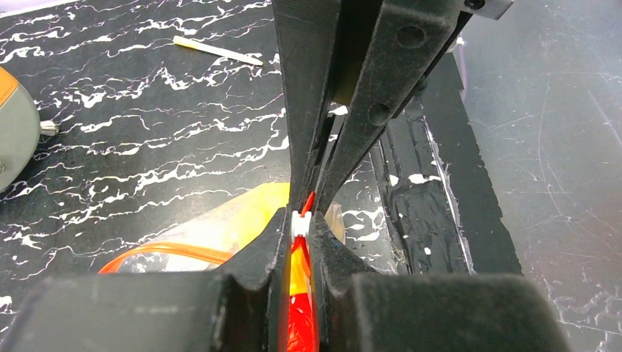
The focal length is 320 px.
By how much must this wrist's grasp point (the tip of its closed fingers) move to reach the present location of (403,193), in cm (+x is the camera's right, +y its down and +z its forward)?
(12.4, -0.1, 24.6)

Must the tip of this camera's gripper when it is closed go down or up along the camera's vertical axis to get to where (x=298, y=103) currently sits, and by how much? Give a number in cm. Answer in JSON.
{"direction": "up", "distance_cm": 4.9}

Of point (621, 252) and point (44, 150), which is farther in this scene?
point (44, 150)

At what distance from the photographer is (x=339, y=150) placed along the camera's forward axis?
0.134 metres

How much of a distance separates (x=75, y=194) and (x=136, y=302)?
52.5cm

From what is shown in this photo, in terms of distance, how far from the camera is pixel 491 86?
1.399 feet

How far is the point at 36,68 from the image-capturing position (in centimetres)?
54.7

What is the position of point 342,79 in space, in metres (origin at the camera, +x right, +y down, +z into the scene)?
(0.015, -0.041, 0.130)

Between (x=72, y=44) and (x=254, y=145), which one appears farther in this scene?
(x=72, y=44)

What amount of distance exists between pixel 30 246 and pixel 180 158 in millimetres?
238

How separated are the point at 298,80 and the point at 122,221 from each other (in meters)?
0.409

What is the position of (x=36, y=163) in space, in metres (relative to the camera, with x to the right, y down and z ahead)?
(-0.413, -0.024, 0.481)

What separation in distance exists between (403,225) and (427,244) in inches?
1.37

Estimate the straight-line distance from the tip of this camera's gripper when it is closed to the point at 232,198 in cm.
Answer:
28.8

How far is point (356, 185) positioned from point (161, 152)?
28.3 cm

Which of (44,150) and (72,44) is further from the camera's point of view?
(72,44)

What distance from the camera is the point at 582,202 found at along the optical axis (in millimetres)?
364

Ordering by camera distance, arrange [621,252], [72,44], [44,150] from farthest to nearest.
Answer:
[72,44], [44,150], [621,252]

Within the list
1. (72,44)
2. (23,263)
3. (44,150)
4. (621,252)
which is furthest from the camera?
(72,44)

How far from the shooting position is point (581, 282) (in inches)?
13.29

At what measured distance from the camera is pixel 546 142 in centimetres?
39.3

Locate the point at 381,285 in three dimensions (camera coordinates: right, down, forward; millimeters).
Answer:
(8, 11, 33)

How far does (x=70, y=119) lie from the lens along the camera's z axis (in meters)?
0.500

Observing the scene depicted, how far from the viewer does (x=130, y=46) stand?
536 mm

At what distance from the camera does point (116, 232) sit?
16.75 inches

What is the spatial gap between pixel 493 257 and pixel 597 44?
0.338m

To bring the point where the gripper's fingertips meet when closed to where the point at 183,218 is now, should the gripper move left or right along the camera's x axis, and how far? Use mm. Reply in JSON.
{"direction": "left", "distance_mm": 160}
